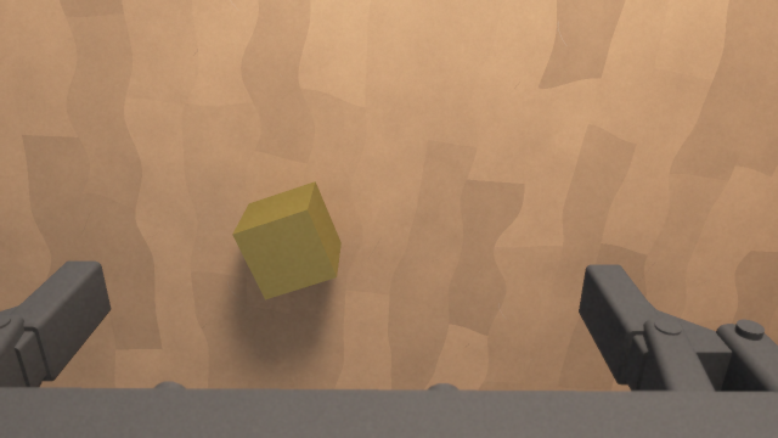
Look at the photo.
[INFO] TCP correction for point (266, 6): 5.9 cm left / 4.6 cm up
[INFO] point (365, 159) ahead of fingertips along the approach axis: 23.4 cm
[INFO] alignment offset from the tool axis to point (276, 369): 7.4 cm left / 20.8 cm down
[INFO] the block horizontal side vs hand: left
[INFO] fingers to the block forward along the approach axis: 18.6 cm
